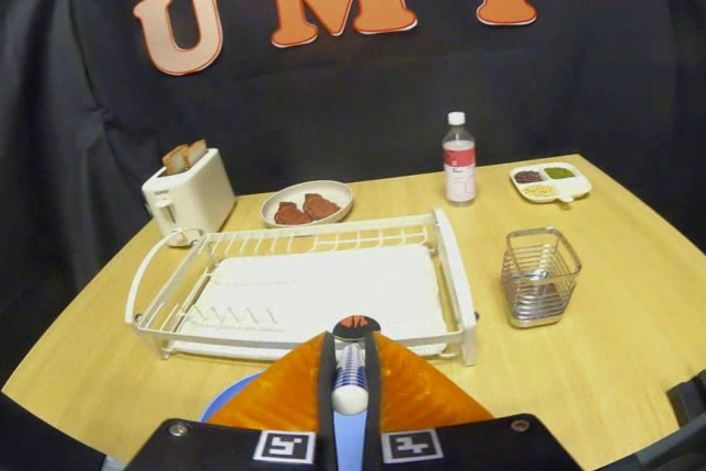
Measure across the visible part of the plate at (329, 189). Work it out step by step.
Actual size ≈ 19.5 cm
Edges: (260, 211), (352, 197)
Apparent size = √((352 - 260)² + (211 - 197)²) = 93 px
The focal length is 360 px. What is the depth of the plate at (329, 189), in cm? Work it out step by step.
Depth = focal length × actual size / apparent size = 360 × 19.5 / 93 = 75.5 cm
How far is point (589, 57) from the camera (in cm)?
69.7
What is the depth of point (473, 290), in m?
0.428
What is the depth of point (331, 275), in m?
0.521
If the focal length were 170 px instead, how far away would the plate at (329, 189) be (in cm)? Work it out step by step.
Depth = focal length × actual size / apparent size = 170 × 19.5 / 93 = 35.6 cm
